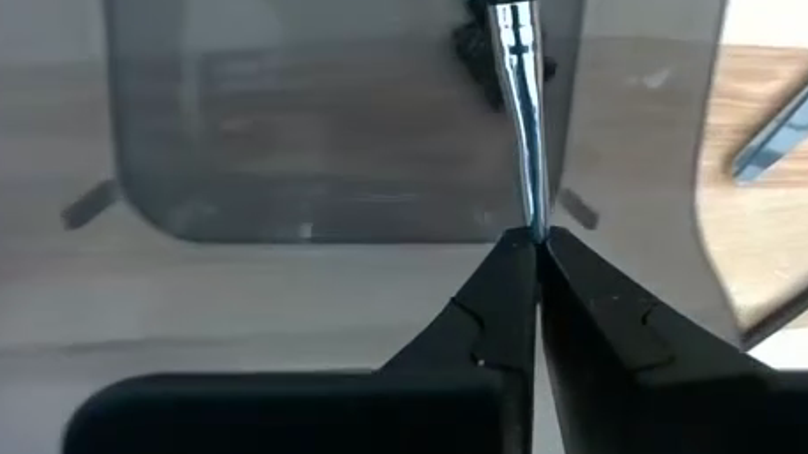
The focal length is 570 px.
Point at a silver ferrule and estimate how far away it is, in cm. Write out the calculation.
Position in the image: (517, 53)
Edges: (513, 4), (537, 240)
Apparent span = √((537 - 513)² + (240 - 4)²) = 237 px
True span ≈ 3.9 cm
Depth = focal length × true span / apparent span = 570 × 3.9 / 237 = 9.4 cm
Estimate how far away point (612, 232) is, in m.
0.187
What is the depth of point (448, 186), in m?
0.169
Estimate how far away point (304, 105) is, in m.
0.153
